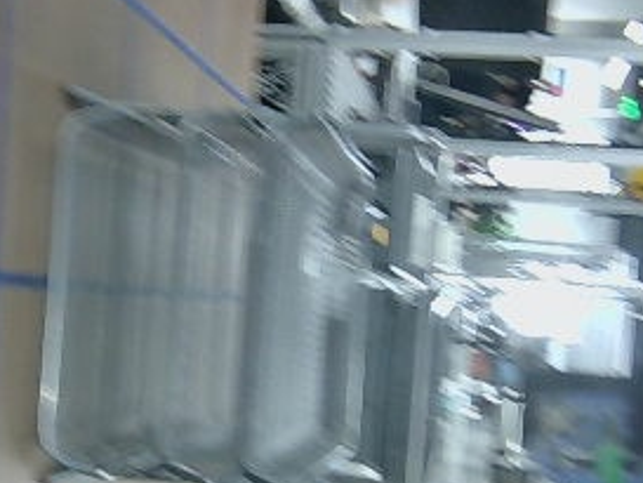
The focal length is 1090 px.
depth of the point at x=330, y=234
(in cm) 97.6cm
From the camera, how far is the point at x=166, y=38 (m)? 1.020m
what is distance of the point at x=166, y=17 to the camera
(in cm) 101.4cm
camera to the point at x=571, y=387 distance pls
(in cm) 35.6cm
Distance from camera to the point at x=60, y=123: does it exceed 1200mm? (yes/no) no
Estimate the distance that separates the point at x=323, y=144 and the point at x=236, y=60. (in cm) 45.7cm
